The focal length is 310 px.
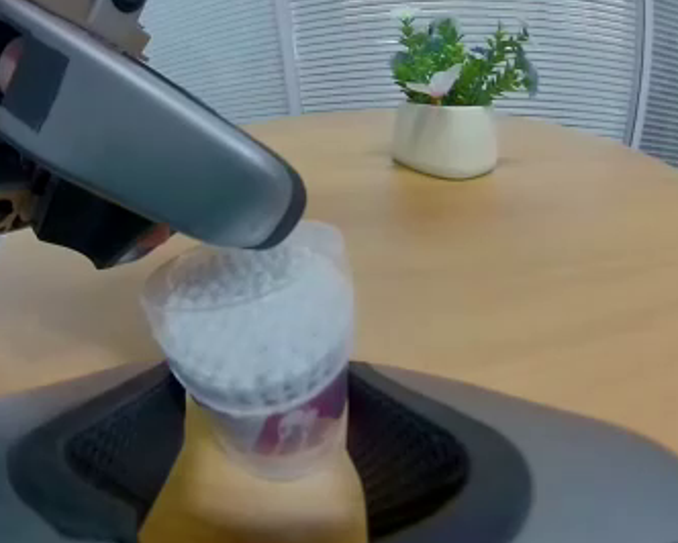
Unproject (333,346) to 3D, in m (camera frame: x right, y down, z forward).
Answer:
(-0.001, 0.019, 0.081)

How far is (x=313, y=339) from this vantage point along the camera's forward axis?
8.0cm

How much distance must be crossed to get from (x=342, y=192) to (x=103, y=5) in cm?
27.2

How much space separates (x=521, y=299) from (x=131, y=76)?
0.722ft

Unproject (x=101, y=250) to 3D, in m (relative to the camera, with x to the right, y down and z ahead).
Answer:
(-0.099, -0.006, 0.105)

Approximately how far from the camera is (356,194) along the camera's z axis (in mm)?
318

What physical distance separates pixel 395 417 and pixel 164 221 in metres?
0.07

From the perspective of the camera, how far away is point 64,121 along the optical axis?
0.04 m

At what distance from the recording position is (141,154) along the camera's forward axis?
0.174ft

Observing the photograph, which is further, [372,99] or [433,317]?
[372,99]

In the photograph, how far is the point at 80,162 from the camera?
50 mm

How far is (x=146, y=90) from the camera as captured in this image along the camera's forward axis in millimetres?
47

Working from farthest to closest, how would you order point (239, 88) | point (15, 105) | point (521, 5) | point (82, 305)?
1. point (239, 88)
2. point (521, 5)
3. point (82, 305)
4. point (15, 105)

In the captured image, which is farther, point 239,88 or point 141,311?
point 239,88

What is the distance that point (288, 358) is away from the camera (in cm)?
7.7

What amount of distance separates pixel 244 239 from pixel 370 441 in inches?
2.73

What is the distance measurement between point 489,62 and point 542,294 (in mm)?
246

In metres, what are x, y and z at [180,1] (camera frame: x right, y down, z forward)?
(-0.477, -0.871, 0.665)

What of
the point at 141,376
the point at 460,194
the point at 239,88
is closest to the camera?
the point at 141,376

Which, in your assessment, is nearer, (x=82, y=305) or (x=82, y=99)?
(x=82, y=99)

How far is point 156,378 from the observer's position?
77mm

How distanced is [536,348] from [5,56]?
245mm

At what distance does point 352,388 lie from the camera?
0.10m
